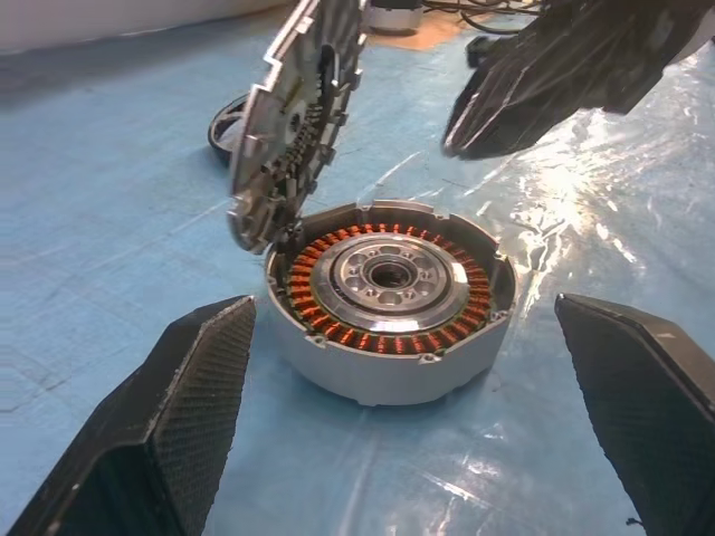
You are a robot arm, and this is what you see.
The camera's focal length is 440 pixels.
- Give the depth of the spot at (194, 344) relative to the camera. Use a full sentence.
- From where the picture was taken, the spot at (194, 344) is about 74mm away.
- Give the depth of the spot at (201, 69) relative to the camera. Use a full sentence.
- From where the picture was taken, the spot at (201, 69) is about 466mm away.
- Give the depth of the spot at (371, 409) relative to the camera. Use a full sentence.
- From where the picture was taken, the spot at (371, 409) is about 153mm away.
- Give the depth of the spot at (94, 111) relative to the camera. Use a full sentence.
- From where the picture was taken, the spot at (94, 111) is about 365mm away.
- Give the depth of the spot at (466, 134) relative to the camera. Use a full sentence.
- From where the picture was taken, the spot at (466, 134) is about 132mm away.
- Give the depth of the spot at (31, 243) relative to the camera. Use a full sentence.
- From where the picture was taken, the spot at (31, 243) is about 219mm away.
